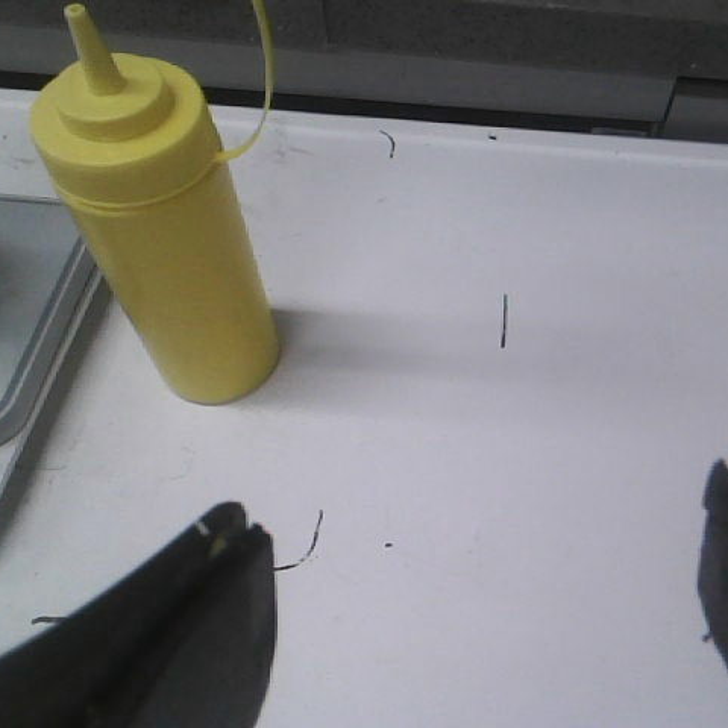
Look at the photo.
Prompt: How much left-right adjustment before the fingers are lined up with the scale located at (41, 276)? Round it. Don't use digits.
Response: Left by twenty-two centimetres

Prompt: Distance the end effector must still advance to draw even with the scale? Round it. Don't use digits.
Response: Twenty-seven centimetres

